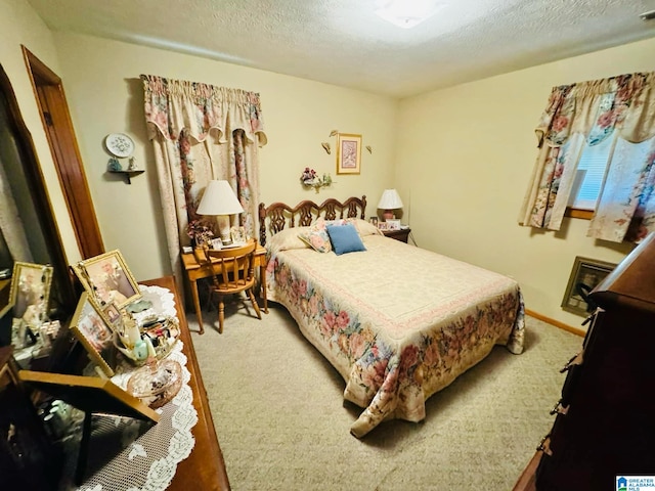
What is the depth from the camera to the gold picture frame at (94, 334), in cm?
91.9
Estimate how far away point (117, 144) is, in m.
2.166
